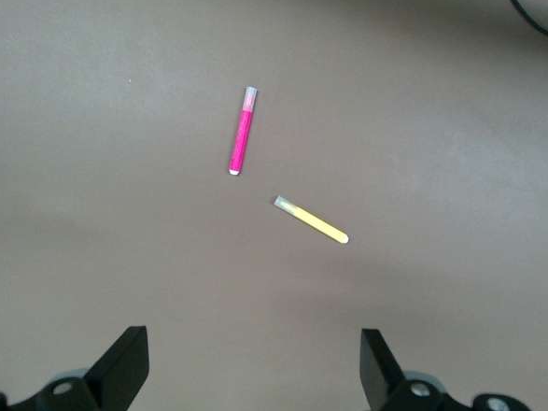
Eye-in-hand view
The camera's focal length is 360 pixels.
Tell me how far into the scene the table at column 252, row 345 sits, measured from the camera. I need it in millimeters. ~607mm.
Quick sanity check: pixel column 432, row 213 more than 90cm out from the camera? No.
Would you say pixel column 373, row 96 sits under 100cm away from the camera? Yes.
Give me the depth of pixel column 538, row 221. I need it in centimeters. ~58.9cm.
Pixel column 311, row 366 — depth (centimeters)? ~61.5cm.
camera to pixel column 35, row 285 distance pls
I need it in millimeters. ~581mm.
